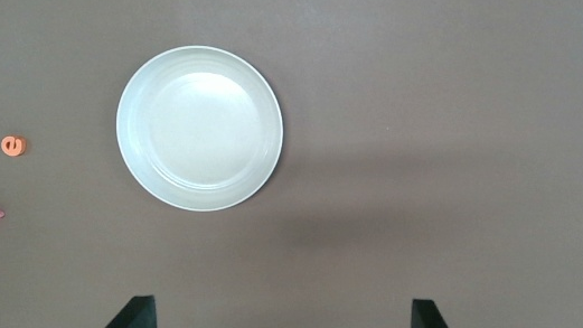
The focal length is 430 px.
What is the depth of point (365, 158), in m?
0.542
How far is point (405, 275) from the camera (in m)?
0.566
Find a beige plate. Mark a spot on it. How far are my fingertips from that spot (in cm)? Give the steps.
Where the fingertips would meet: at (287, 308), depth ≈ 16.4 cm
Beige plate: at (198, 129), depth ≈ 53.4 cm
Ahead = object depth − fingertip depth = 53.4 − 16.4 = 37.0 cm
Right of the fingertips ≈ -13.4 cm
Down from the fingertips ≈ -8.6 cm
Total distance = √(ahead² + right² + down²) = √(37.0² + (-13.4)² + (-8.6)²) = 40.3 cm
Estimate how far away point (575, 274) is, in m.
0.562
